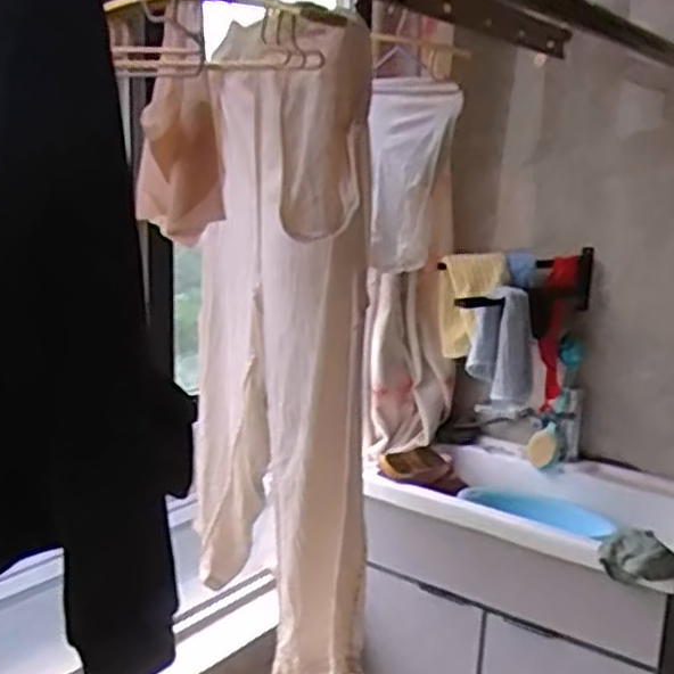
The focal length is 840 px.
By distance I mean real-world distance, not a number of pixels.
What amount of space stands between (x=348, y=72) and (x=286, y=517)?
59.7 cm

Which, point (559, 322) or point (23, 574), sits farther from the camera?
point (559, 322)

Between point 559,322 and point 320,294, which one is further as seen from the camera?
point 559,322

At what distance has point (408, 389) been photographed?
243.4 centimetres

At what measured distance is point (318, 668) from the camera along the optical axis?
1120mm

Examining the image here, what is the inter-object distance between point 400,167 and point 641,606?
3.300 feet

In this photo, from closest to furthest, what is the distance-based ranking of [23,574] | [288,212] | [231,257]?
[288,212] < [231,257] < [23,574]

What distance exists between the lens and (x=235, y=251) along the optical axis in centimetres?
135.6

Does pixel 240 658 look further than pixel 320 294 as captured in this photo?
Yes

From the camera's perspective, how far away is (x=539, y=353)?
2.175m

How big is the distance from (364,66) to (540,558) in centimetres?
119.0

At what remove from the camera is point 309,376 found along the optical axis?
112.3 cm

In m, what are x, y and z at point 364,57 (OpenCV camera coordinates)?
(0.033, -0.334, 1.013)

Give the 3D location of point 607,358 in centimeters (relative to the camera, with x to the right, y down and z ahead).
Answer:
(73.5, 5.8, 230.1)

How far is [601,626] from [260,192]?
117.3 centimetres

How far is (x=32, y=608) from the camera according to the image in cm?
173.0

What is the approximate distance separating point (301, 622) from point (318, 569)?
81 millimetres

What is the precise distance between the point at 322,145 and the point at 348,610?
59.4 centimetres

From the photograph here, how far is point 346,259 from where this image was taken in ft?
3.390

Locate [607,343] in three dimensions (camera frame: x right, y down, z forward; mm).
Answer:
(745, 18, 2331)

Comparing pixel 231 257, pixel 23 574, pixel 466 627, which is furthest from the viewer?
pixel 466 627

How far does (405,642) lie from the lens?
6.682 feet

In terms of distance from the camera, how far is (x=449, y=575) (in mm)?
1925
